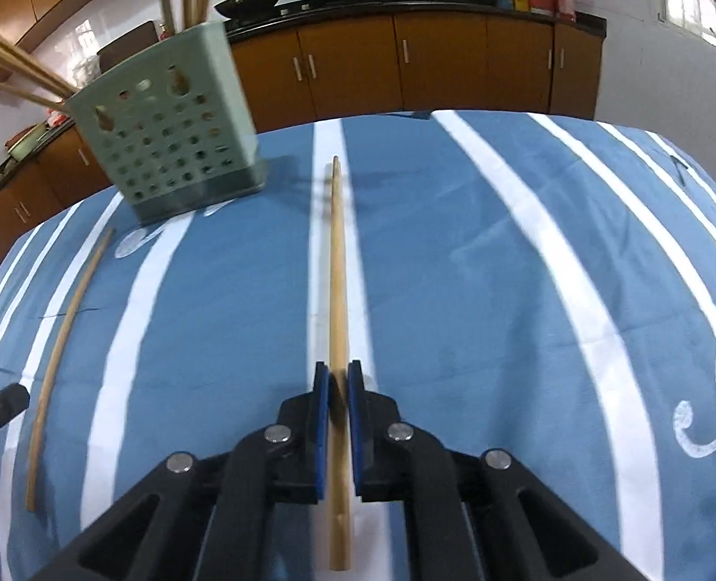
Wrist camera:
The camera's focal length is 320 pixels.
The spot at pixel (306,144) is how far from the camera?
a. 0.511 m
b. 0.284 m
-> b.
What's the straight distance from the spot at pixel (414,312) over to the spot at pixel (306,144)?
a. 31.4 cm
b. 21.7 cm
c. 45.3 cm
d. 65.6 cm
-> b.
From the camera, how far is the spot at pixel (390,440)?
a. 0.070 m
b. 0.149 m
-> a.
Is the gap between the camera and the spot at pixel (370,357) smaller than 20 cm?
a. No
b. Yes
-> b.
